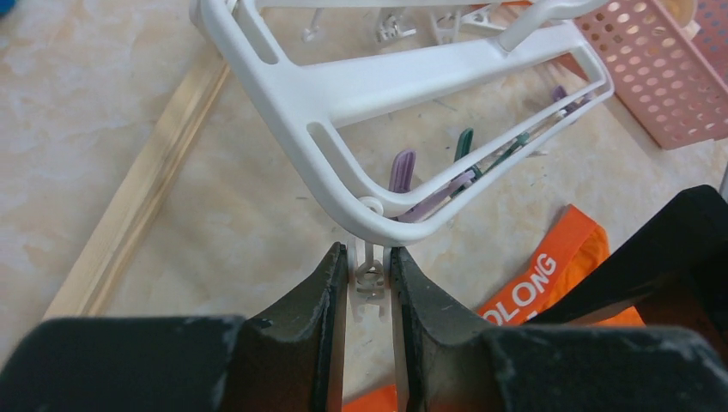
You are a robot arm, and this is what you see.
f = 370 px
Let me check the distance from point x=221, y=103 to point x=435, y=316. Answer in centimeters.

Close to 21.9 centimeters.

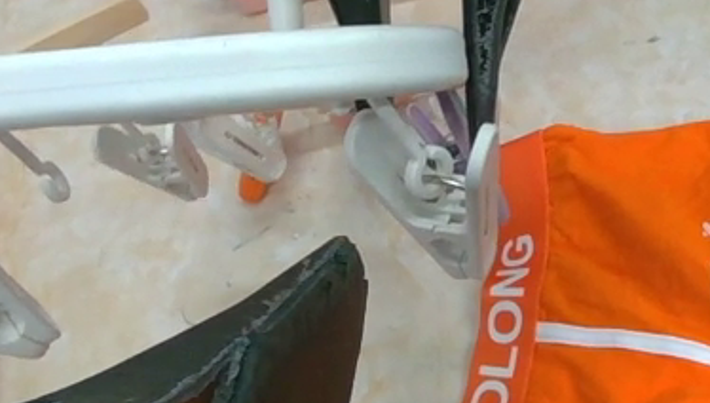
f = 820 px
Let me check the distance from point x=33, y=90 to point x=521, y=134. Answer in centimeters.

Close to 34.5 centimeters.

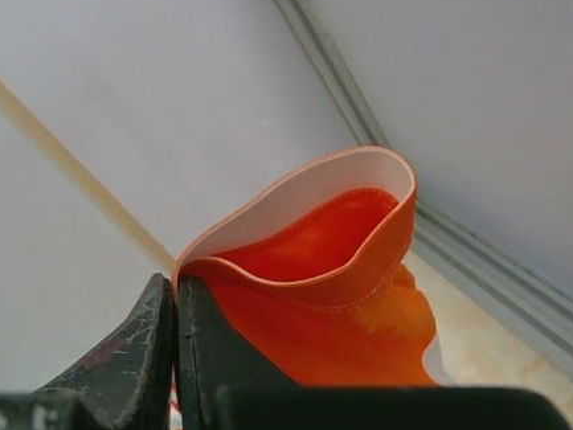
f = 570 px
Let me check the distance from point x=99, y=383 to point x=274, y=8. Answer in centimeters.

Close to 70.5 centimeters.

